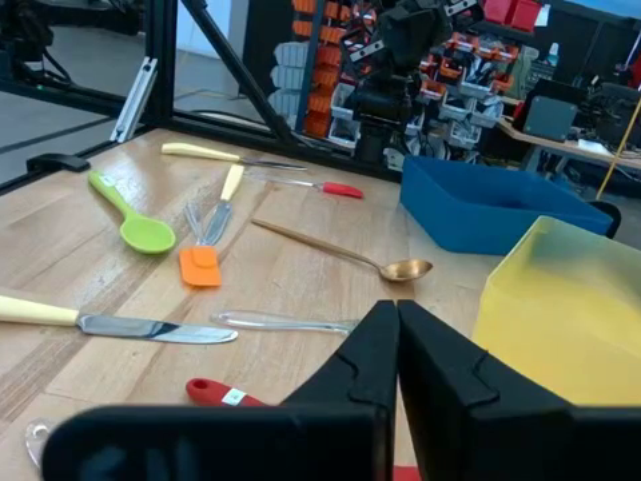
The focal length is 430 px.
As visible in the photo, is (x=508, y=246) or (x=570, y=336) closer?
(x=570, y=336)

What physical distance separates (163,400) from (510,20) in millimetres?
2341

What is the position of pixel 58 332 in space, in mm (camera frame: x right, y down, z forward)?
(-177, 62, 303)

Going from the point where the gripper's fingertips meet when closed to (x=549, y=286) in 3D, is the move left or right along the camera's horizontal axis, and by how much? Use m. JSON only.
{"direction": "right", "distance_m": 0.257}

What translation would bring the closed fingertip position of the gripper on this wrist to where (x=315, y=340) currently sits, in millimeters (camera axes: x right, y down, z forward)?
(-22, 60, 235)

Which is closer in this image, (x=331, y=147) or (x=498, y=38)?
(x=331, y=147)

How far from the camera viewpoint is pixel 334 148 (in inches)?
30.39

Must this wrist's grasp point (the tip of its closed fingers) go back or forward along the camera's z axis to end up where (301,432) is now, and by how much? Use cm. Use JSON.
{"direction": "back", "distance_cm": 7.3}

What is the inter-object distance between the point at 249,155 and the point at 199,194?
7.36 inches

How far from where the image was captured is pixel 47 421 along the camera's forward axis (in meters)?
0.244

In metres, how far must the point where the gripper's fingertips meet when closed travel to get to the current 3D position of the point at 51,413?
0.233

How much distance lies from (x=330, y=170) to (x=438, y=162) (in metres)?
0.177

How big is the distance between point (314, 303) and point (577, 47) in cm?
495.7

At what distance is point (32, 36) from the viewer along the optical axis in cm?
73.2

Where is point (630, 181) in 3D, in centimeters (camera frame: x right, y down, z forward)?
(242.7, -46.6, 316.6)

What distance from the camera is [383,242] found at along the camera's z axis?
519 mm

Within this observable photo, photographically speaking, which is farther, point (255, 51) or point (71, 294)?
point (255, 51)

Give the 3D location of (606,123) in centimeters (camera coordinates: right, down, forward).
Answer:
(169.1, -69.1, 240.4)

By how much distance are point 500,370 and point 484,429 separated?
17 mm

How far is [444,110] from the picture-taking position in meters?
2.188

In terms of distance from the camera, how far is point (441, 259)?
0.507m

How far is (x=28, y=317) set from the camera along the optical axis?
30.3cm

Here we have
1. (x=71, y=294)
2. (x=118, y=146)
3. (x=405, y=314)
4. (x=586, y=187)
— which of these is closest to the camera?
(x=405, y=314)

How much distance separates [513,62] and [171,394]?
7.705 feet

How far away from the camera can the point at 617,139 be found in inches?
92.70

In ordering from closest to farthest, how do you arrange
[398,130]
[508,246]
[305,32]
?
[508,246]
[398,130]
[305,32]

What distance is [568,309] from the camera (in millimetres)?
457
